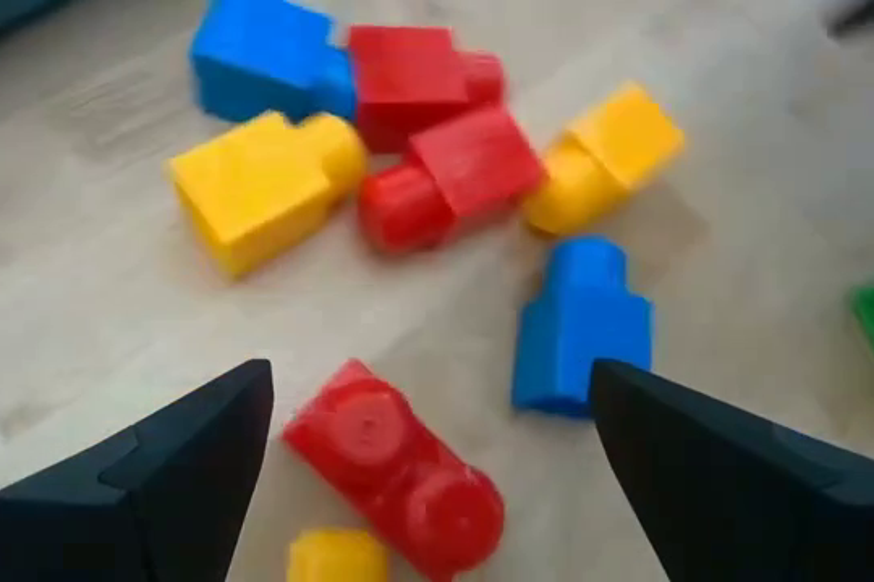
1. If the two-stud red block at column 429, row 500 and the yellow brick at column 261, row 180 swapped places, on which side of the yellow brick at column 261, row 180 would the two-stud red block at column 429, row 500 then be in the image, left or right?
left
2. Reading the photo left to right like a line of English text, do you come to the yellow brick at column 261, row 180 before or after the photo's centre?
before
